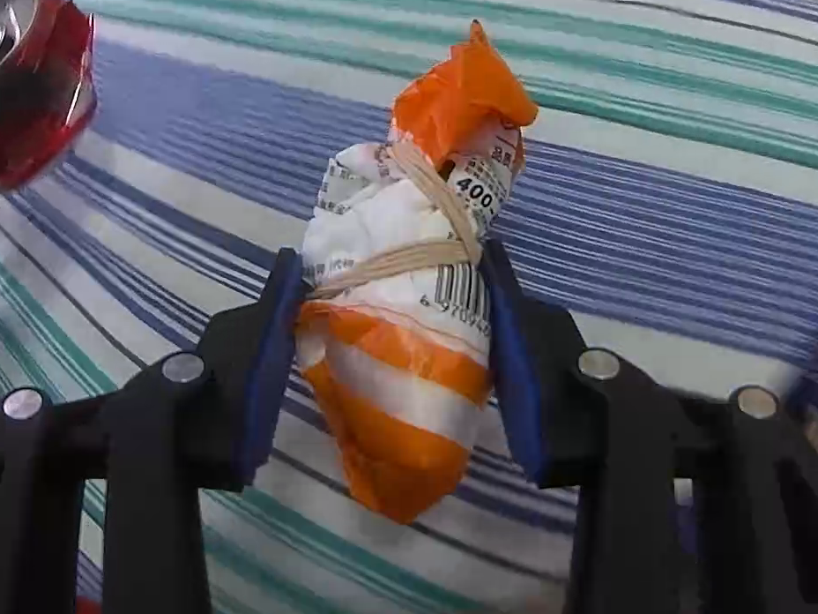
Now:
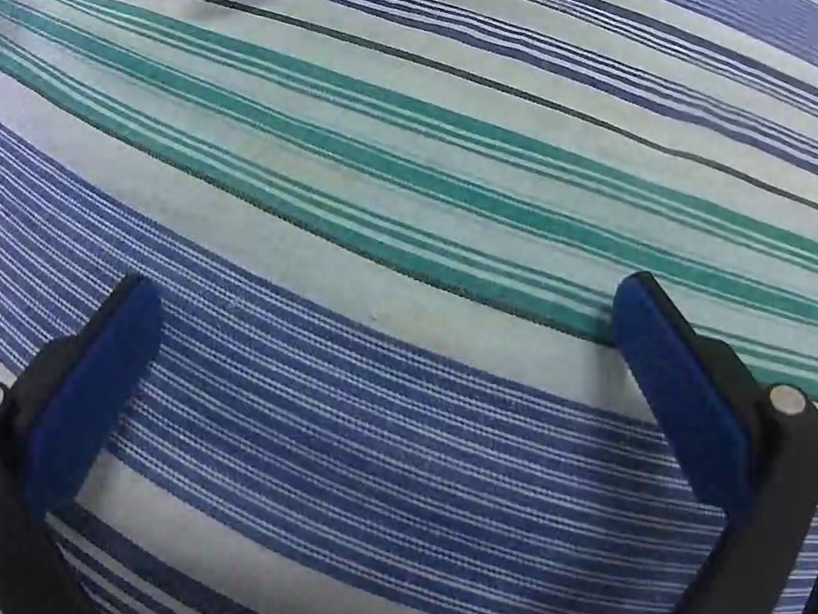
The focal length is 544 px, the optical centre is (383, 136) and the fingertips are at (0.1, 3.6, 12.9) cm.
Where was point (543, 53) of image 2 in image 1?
out of view
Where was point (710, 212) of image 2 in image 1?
[653, 34]
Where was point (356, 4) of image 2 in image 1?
out of view
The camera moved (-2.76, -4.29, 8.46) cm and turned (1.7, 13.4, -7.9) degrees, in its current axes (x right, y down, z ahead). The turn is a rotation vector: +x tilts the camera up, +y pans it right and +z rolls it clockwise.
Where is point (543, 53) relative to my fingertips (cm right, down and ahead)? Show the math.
Match in image 1: out of view, so can't triangulate
Depth ≈ 16.3 cm
Right of the camera ≈ 5.0 cm
Down from the camera ≈ -2.6 cm
Offset = (right, down, depth) - fingertips = (5.0, -2.6, 16.3) - (0.1, 3.6, 12.9) = (4.9, -6.2, 3.4) cm
If I closed now, would that point be between the fingertips? no
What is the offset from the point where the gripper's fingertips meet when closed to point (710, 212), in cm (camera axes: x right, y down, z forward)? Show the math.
Match in image 1: (653, 34)
Lens distortion: large, but it has little effect on this depth
Corrected for the turn = (653, 34) rotated by (-1.7, -13.4, 7.9) degrees = (517, 85)
Disparity in x = 517 - 710 = -193 px
Pixels from centre = 517 - 383 = 134 px
Depth = (focal length × move right - pixels from centre × move ahead) / disparity = (544 × (-2.76) - 134 × 8.46) / (-193) = (-1501.44 - 1133.64) / (-193) = -2635.08 / (-193) = 13.7 cm
Right of the camera ≈ 9.6 cm
Down from the camera ≈ 2.2 cm
Offset = (right, down, depth) - fingertips = (9.6, 2.2, 13.7) - (0.1, 3.6, 12.9) = (9.5, -1.4, 0.8) cm
If I closed now, would that point be between the fingertips? no
